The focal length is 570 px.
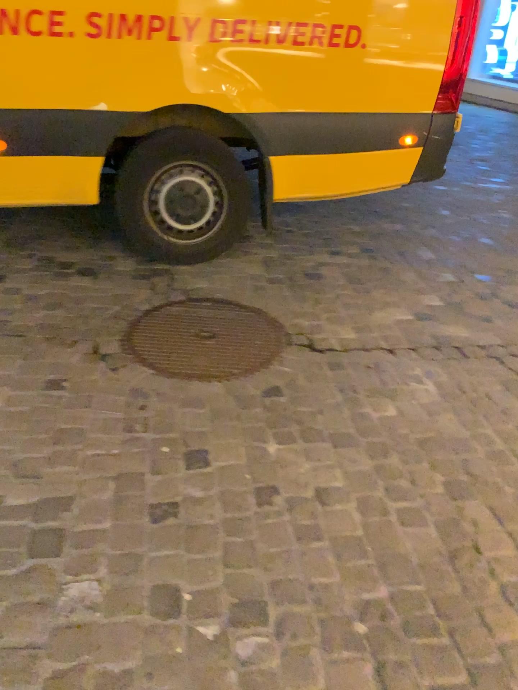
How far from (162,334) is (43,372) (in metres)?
0.54

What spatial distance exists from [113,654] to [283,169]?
2.49 meters

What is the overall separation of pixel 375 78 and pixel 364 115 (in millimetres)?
185

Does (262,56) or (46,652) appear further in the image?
(262,56)

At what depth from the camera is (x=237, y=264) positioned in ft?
10.5

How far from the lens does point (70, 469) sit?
5.74 feet

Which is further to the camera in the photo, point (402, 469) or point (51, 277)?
point (51, 277)

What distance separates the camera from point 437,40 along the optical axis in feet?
9.44

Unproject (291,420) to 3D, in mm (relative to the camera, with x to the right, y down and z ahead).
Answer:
(119, 295, 2037)

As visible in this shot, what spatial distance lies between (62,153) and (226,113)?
31.5 inches

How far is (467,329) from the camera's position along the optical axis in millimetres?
2732

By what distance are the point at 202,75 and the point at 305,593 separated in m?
2.25

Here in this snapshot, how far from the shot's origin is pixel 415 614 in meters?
1.38

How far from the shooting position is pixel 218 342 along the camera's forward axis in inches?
98.7

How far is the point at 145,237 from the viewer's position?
3211 millimetres

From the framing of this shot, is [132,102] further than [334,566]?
Yes

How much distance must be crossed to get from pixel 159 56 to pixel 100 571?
7.10 feet

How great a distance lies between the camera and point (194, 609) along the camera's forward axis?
136cm

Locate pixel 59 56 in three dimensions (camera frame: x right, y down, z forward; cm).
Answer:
(-86, -121, 247)

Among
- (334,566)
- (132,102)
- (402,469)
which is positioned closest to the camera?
(334,566)

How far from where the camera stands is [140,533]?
1.55 metres

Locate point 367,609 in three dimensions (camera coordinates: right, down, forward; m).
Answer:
(0.26, 0.66, 1.38)

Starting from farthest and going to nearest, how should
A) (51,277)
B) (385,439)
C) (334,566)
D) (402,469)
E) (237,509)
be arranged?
(51,277), (385,439), (402,469), (237,509), (334,566)
